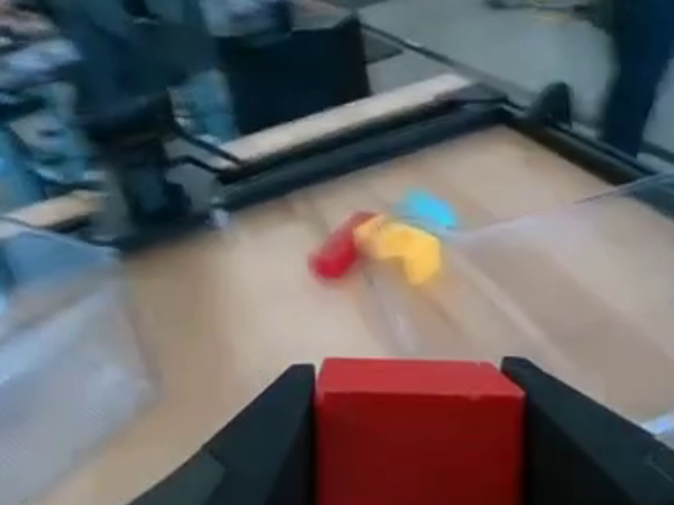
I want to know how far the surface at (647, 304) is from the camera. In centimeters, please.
Looks like 39.1 cm.
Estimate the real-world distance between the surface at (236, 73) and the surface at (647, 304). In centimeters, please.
~222.1 cm
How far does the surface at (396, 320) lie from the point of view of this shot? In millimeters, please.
About 431 mm from the camera.
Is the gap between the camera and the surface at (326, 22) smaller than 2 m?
No
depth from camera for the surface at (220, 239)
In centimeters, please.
It's 57.8 cm away.
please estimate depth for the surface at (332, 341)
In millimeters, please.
About 427 mm.
